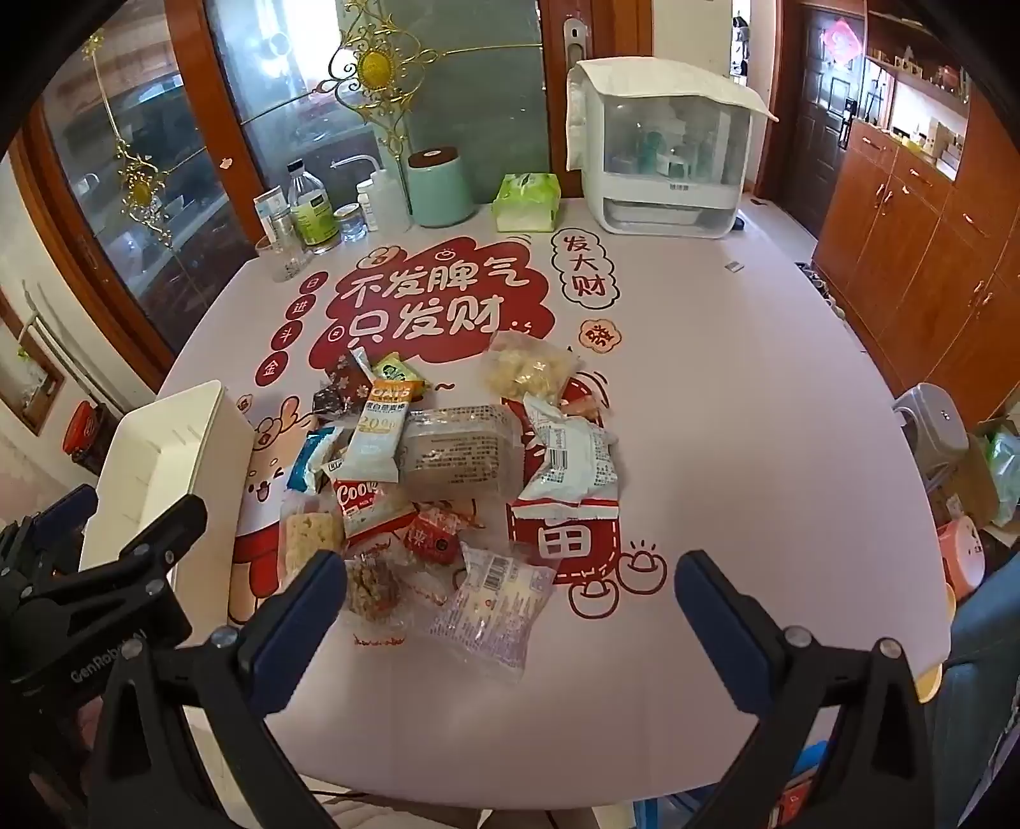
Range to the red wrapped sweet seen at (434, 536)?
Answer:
11.0 in.
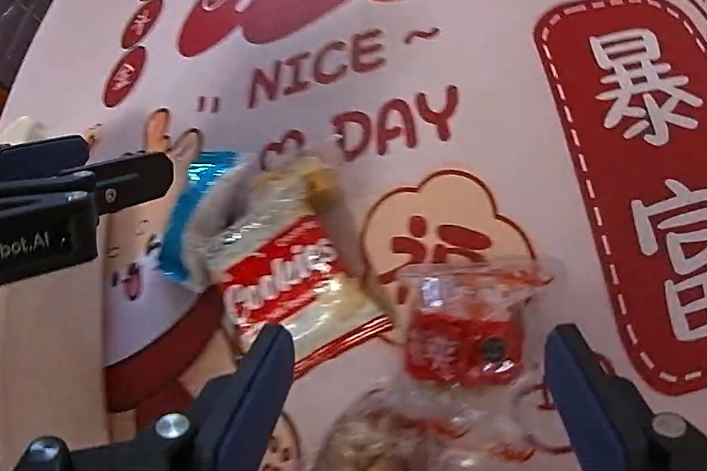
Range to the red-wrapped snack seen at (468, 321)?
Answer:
6.3 in.
